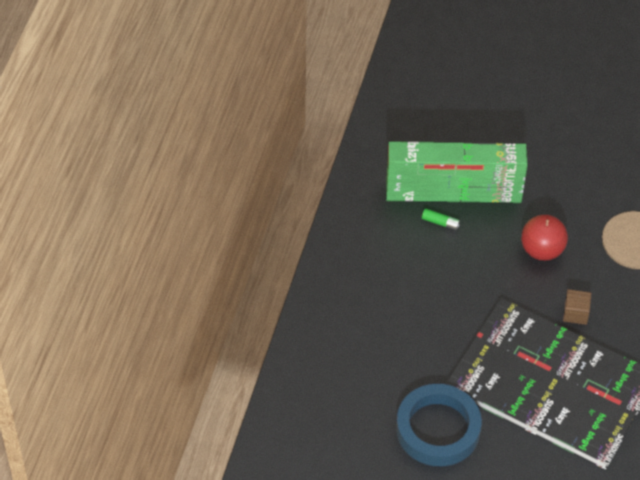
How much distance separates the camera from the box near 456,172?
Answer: 2.62 metres
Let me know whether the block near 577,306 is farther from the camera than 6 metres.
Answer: No
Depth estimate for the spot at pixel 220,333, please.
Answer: 3.38 metres
